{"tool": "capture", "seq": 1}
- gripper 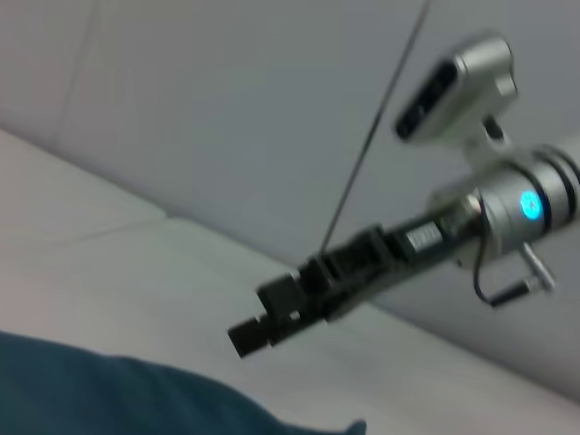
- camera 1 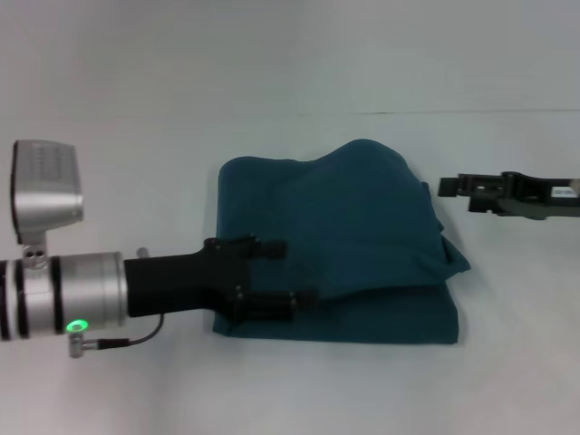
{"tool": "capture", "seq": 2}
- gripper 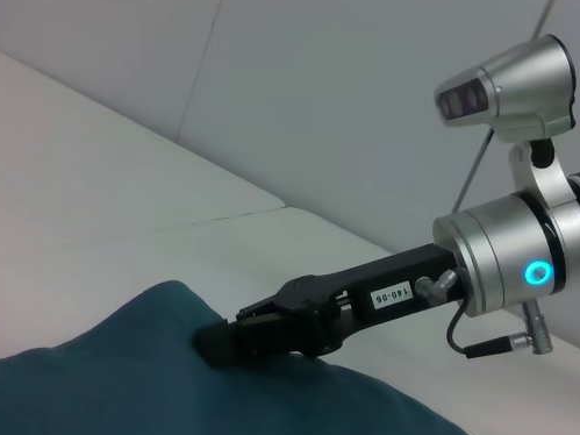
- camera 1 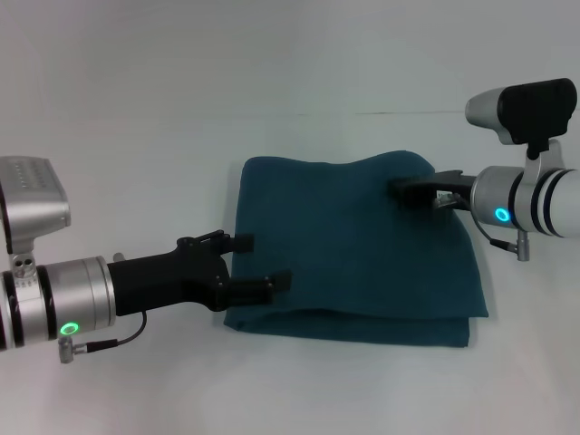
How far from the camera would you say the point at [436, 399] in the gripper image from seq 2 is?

Measured from the camera, the point at [436, 399] in the gripper image from seq 2 is 20.0 inches away.

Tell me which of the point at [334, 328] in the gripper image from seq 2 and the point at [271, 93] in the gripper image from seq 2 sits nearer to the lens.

Out of the point at [334, 328] in the gripper image from seq 2 and the point at [271, 93] in the gripper image from seq 2, closest to the camera is the point at [334, 328] in the gripper image from seq 2.

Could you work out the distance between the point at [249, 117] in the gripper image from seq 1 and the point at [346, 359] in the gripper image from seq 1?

Measured point to point, the point at [249, 117] in the gripper image from seq 1 and the point at [346, 359] in the gripper image from seq 1 are 12.5 inches apart.

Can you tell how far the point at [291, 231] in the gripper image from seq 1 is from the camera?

The point at [291, 231] in the gripper image from seq 1 sits 31.8 inches from the camera.

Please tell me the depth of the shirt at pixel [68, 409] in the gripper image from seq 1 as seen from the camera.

The distance between the lens and the shirt at pixel [68, 409] in the gripper image from seq 1 is 14.4 inches.

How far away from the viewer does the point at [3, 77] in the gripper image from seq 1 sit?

In camera coordinates, the point at [3, 77] in the gripper image from seq 1 has a depth of 34.8 inches.

